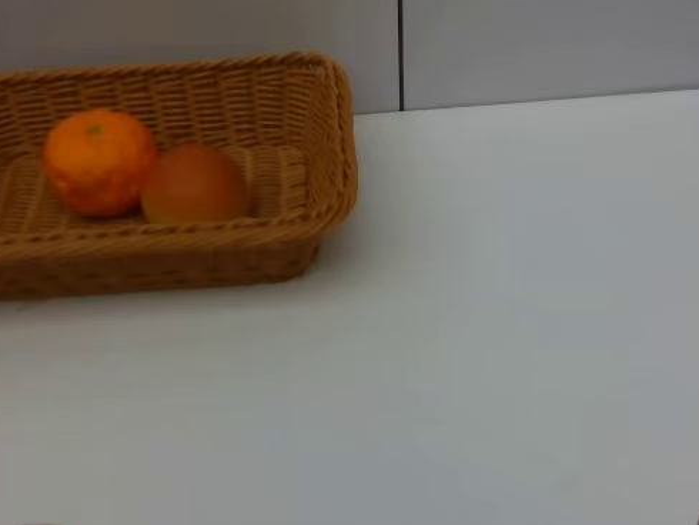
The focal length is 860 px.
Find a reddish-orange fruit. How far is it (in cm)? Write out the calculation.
Pixel: (100, 156)
Edges: (43, 163), (153, 163)
Span in pixels = 153 - 43 = 110 px
Physical span ≈ 6.8 cm
Distance from the camera = focal length * physical span / span in pixels = 860 * 6.8 / 110 = 53.2 cm
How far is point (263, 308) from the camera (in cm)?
53.8
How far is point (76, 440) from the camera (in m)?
0.477
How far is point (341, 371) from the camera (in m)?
0.498
